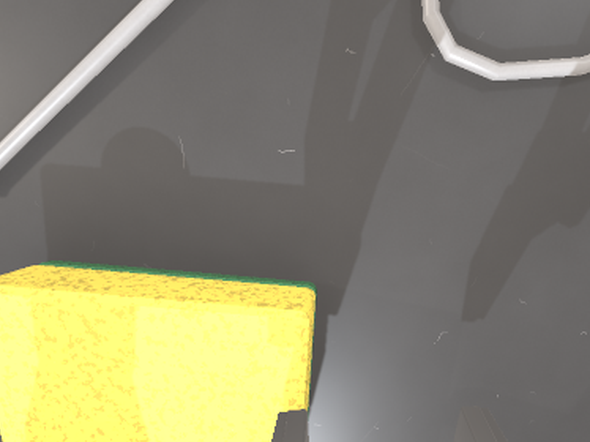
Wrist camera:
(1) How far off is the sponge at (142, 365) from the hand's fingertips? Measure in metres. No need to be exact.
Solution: 0.08 m.
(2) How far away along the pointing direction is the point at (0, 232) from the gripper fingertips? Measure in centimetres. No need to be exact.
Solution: 5 cm.
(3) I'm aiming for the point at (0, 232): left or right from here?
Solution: Left.
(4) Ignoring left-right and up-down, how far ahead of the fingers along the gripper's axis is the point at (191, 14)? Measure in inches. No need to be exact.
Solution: 2 in.
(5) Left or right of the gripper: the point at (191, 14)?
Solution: Left.
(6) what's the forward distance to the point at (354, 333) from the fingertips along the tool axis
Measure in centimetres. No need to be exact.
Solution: 4 cm.
